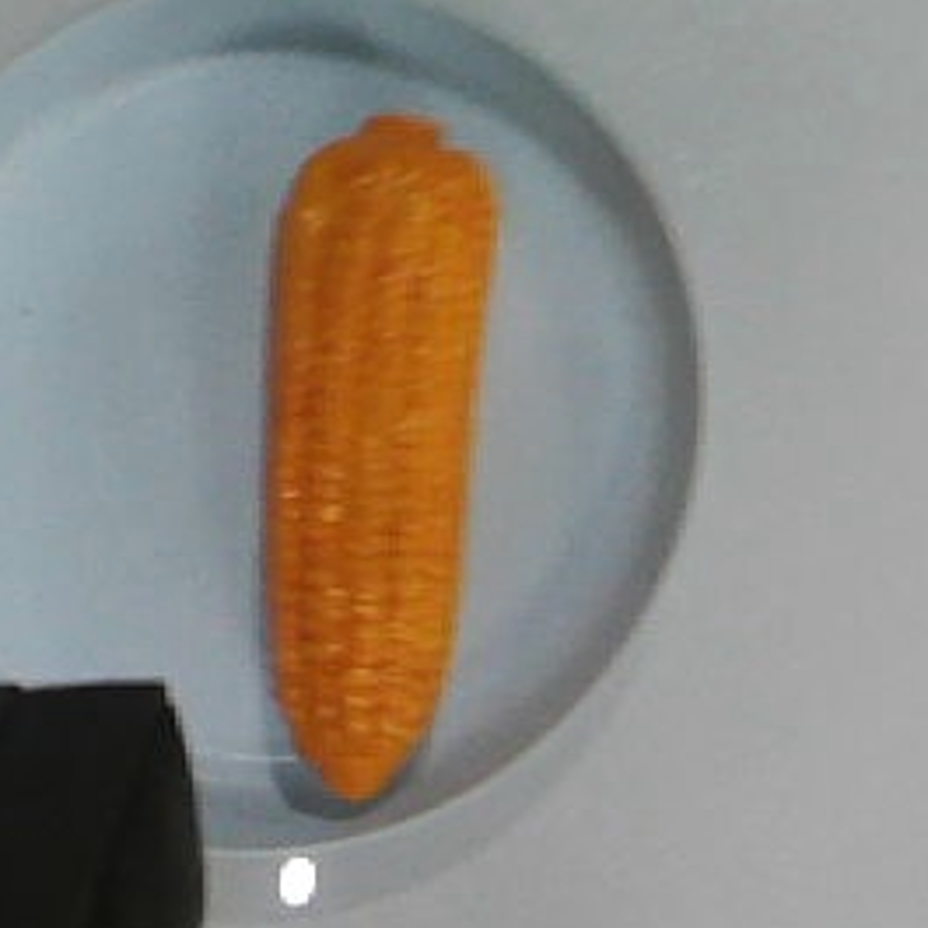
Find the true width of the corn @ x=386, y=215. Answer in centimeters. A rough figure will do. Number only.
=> 4
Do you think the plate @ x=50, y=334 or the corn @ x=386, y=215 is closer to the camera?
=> corn
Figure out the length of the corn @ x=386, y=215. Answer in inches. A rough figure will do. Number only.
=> 5
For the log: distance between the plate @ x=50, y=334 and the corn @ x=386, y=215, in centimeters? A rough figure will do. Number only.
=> 10
